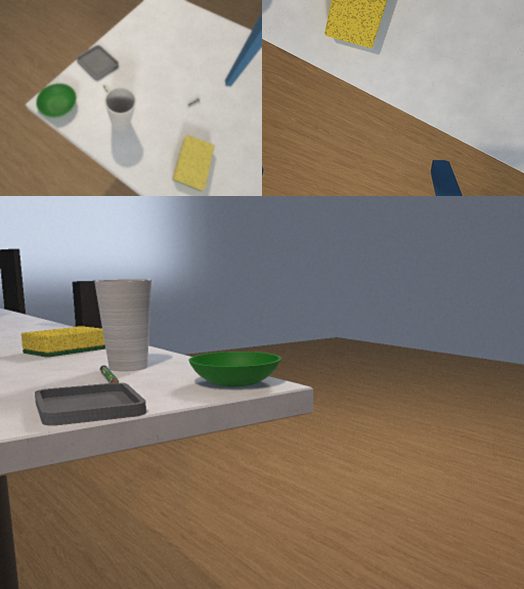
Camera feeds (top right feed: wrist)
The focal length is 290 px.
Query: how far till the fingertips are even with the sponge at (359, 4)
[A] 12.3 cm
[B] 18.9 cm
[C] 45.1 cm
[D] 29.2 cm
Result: D
